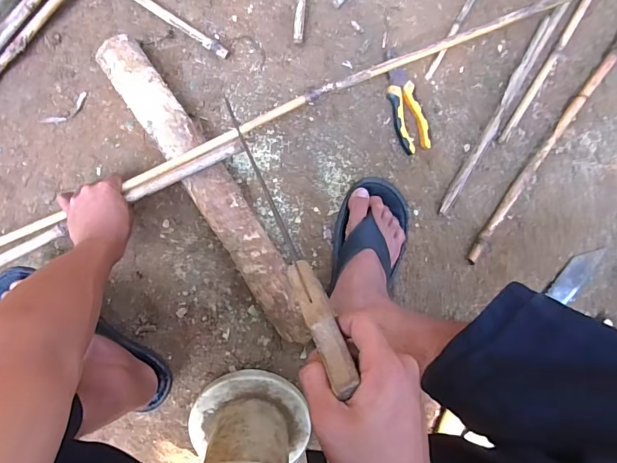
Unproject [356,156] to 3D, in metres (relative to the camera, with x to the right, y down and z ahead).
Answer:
(0.074, -0.116, 0.630)

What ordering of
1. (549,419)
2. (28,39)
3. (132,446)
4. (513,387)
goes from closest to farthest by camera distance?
(549,419) → (513,387) → (28,39) → (132,446)

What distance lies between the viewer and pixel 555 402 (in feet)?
1.136

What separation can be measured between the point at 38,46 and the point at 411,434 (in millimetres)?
694

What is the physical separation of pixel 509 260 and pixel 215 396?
1.778 feet

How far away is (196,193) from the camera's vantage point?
22.64 inches

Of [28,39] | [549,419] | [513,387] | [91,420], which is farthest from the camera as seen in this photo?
[28,39]

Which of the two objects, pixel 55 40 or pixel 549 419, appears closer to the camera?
pixel 549 419

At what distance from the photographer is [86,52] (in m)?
0.592

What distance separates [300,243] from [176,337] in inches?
10.01

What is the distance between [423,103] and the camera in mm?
652

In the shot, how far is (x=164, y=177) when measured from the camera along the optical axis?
55.4 centimetres

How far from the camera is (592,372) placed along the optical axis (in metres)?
0.344

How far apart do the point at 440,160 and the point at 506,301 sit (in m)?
0.312

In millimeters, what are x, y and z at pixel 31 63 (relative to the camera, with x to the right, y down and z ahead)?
(-411, -249, 588)

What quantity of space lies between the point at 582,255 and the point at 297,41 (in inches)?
23.60

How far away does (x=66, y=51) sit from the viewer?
593 millimetres

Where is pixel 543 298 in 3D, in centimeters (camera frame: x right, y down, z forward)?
(22.9, 6.6, 40.4)

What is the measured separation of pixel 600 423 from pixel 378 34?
1.800ft

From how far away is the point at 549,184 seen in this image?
696 millimetres

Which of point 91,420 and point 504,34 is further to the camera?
point 504,34

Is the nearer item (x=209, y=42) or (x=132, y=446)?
(x=209, y=42)

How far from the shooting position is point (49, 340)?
0.281 m
